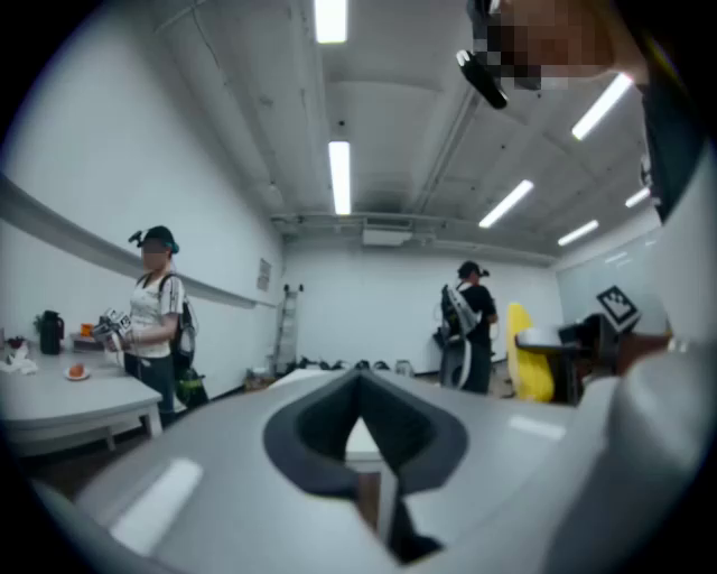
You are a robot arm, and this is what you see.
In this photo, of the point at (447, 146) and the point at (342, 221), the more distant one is the point at (342, 221).
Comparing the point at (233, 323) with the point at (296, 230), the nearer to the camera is the point at (233, 323).
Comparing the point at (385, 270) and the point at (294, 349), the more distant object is the point at (385, 270).
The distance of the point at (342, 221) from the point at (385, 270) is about 4.6 feet.
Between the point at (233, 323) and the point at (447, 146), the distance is 12.7 feet.
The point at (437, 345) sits 10.9 feet from the camera.
